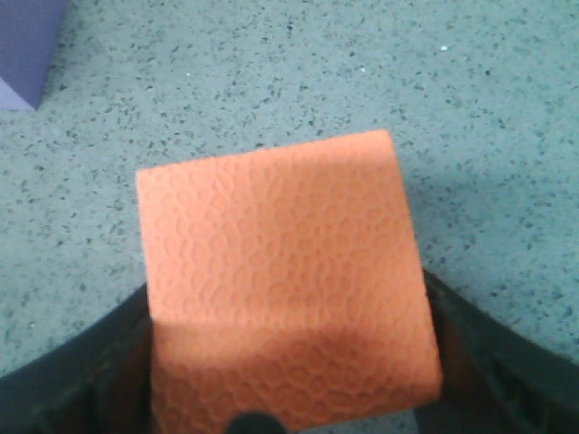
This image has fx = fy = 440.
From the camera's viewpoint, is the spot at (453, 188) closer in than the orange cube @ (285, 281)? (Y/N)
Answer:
N
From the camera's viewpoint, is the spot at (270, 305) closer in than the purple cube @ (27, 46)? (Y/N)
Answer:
Y
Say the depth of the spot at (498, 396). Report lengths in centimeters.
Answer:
7.2
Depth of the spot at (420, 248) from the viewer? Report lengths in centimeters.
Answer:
15.8
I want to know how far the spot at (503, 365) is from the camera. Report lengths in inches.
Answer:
2.9
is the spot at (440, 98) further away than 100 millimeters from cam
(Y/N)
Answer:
Y
